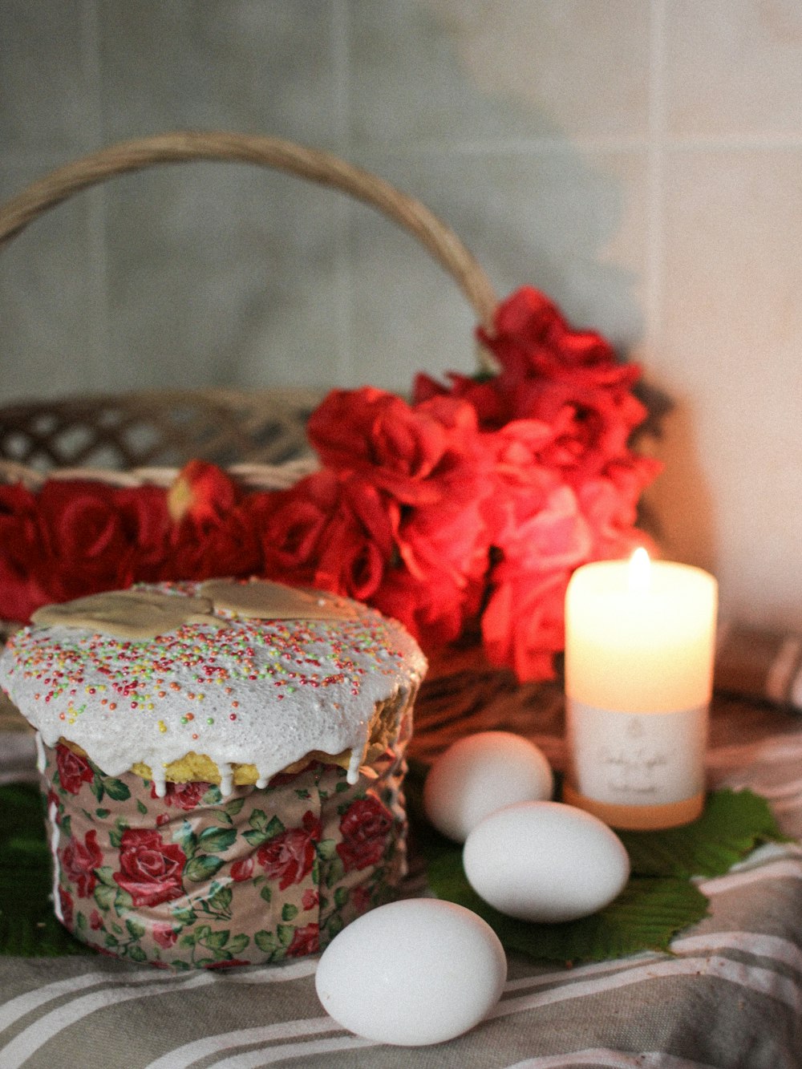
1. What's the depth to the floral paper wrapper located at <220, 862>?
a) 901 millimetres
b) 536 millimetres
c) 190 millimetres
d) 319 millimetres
b)
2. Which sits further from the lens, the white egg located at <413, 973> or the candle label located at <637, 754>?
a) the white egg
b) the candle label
b)
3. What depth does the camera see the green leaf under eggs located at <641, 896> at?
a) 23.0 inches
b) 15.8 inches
a)
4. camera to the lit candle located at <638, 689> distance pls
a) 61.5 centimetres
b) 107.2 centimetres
a)
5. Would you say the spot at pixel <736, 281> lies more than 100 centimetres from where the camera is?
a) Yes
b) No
b)
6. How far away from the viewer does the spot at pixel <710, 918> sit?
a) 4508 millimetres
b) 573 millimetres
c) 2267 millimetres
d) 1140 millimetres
b)
